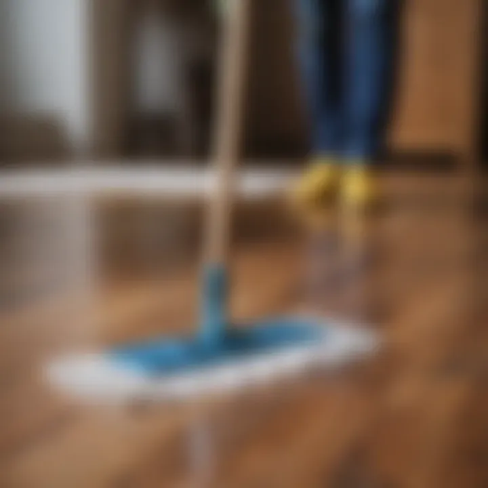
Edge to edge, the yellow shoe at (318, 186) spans 0.10 m.
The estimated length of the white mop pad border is 0.46 m.
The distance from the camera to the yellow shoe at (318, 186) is 4.07 m.
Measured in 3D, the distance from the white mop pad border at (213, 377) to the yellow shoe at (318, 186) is 1.67 m.
